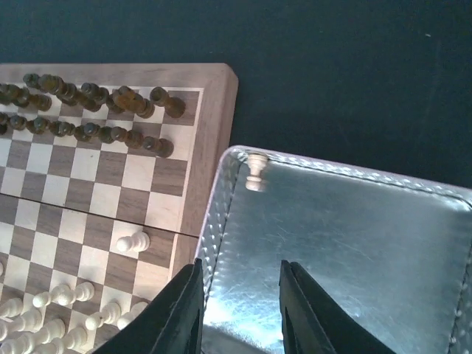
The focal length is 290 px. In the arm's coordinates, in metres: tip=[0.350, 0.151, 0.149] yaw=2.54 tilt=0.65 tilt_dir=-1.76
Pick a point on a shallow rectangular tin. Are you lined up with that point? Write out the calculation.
Shallow rectangular tin: at (382, 239)
Going straight down, the gripper lands at: (291, 243)
Offset right in the picture ≈ 0.065 m
Offset up in the picture ≈ 0.004 m
Picture right, in the arm's axes = (cos(yaw), sin(yaw)) = (cos(2.54), sin(2.54)) = (-0.824, 0.566)
Picture up, in the arm's axes = (-sin(yaw), cos(yaw)) = (-0.566, -0.824)
Move = offset right * picture right + offset up * picture up = 0.065 * (-0.824, 0.566) + 0.004 * (-0.566, -0.824) = (-0.056, 0.033) m
Goal = tip + move = (0.350, 0.151) + (-0.056, 0.033) = (0.294, 0.184) m
Length of the move = sqrt((-0.056)^2 + 0.033^2) = 0.065 m
Lined up (within 0.02 m)? 0.065 >= 0.02, so no
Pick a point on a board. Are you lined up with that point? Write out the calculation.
Board: at (107, 191)
Going straight down, the gripper lands at: (291, 243)
Offset right in the picture ≈ -0.159 m
Offset up in the picture ≈ 0.042 m
Picture right, in the arm's axes = (cos(yaw), sin(yaw)) = (cos(2.54), sin(2.54)) = (-0.824, 0.566)
Picture up, in the arm's axes = (-sin(yaw), cos(yaw)) = (-0.566, -0.824)
Move = offset right * picture right + offset up * picture up = -0.159 * (-0.824, 0.566) + 0.042 * (-0.566, -0.824) = (0.107, -0.125) m
Goal = tip + move = (0.350, 0.151) + (0.107, -0.125) = (0.457, 0.026) m
Length of the move = sqrt(0.107^2 + (-0.125)^2) = 0.165 m
Lined up (within 0.02 m)? 0.165 >= 0.02, so no
